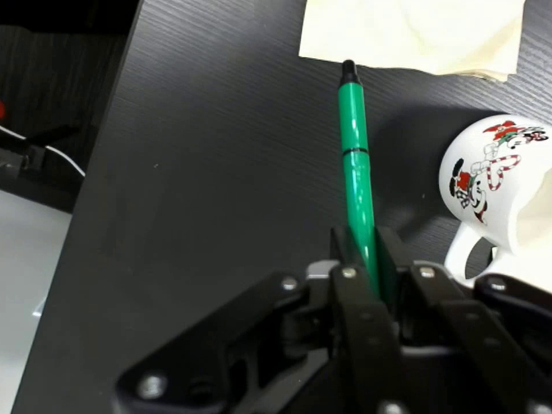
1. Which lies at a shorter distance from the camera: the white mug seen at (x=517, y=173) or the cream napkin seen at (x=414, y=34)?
the white mug
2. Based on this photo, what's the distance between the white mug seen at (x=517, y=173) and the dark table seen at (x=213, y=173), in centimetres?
approximately 22.4 centimetres
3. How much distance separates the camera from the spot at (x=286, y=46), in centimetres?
approximately 32.2 centimetres
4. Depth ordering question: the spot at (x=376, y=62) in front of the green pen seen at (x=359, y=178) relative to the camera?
no
